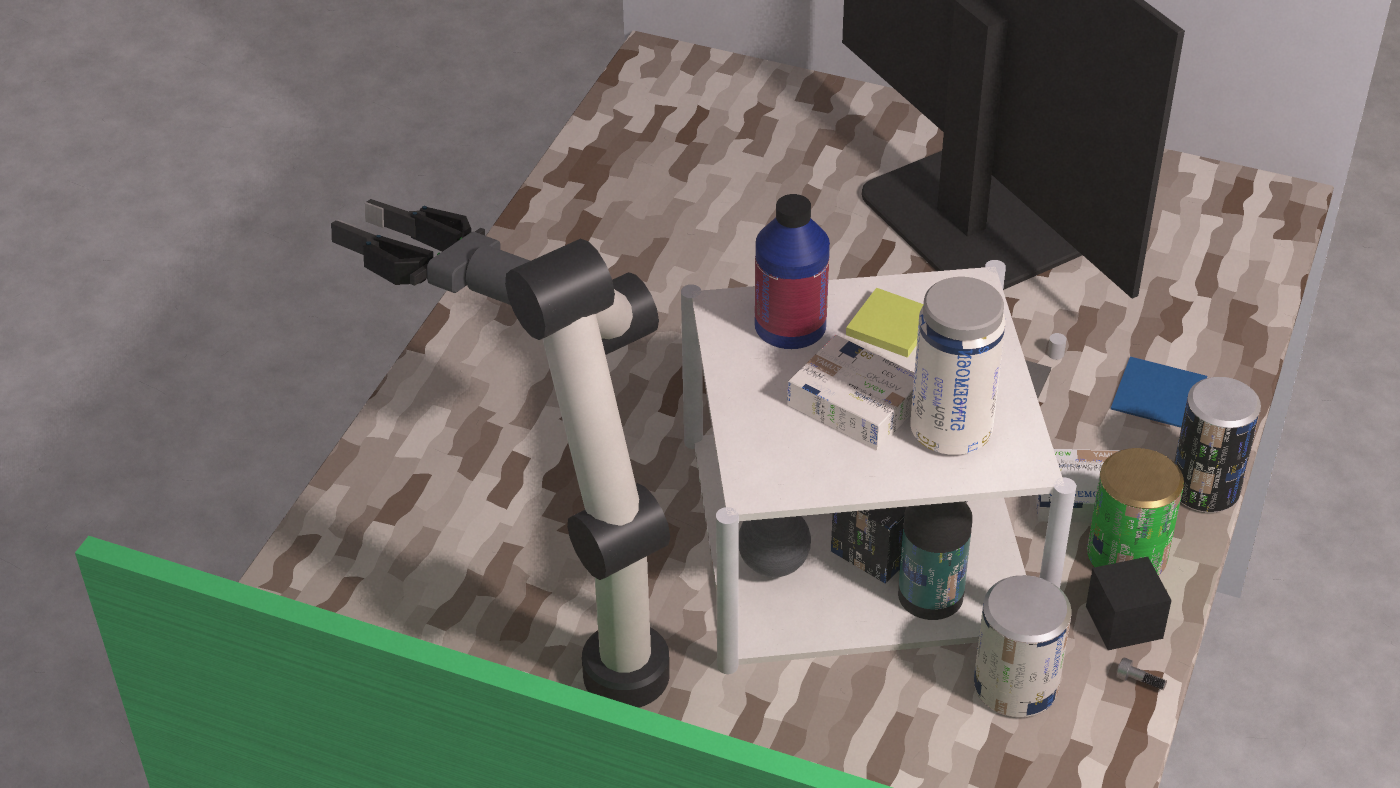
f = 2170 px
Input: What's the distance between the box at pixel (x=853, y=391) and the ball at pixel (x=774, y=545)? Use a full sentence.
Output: The box at pixel (x=853, y=391) and the ball at pixel (x=774, y=545) are 0.18 meters apart.
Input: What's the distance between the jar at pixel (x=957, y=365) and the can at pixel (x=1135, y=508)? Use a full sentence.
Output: The jar at pixel (x=957, y=365) and the can at pixel (x=1135, y=508) are 0.27 meters apart.
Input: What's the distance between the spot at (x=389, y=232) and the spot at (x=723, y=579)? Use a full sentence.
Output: The spot at (x=389, y=232) and the spot at (x=723, y=579) are 1.74 meters apart.
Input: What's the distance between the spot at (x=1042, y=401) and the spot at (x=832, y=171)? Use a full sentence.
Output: The spot at (x=1042, y=401) and the spot at (x=832, y=171) are 0.42 meters apart.
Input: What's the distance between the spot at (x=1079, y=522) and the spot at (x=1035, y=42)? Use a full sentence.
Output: The spot at (x=1079, y=522) and the spot at (x=1035, y=42) are 0.47 meters apart.
